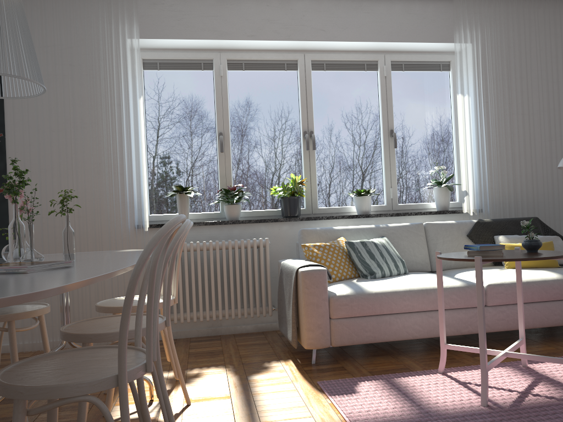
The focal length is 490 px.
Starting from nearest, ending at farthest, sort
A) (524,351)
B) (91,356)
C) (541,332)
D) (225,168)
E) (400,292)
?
(91,356)
(524,351)
(400,292)
(541,332)
(225,168)

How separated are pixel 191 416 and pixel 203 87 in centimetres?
291

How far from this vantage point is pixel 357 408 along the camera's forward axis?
2258mm

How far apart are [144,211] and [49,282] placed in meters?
2.83

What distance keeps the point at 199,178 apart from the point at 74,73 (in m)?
1.27

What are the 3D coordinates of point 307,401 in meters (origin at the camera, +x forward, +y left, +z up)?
(2.41, -0.13, -0.90)

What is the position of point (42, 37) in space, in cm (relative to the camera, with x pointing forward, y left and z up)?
(377, 185, 141)

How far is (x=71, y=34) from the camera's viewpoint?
12.4 feet

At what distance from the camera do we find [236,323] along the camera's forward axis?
4039 millimetres

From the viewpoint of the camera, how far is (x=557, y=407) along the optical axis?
2.15 meters

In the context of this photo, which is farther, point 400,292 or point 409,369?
point 400,292

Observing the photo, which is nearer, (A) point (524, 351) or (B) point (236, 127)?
(A) point (524, 351)

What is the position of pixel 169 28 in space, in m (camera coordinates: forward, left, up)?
(4.00, 0.92, 1.57)

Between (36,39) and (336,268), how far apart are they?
2.88 metres

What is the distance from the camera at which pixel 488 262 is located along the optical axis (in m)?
2.33

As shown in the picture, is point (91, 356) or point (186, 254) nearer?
point (91, 356)

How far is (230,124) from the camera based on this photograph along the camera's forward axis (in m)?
4.32

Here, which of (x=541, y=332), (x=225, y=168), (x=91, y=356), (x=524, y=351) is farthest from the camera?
(x=225, y=168)

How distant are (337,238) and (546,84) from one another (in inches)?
98.3

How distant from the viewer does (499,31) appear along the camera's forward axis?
4.38m

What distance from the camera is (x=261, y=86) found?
437cm

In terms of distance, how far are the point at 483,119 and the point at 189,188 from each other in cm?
265

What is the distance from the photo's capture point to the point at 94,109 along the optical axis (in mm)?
3836
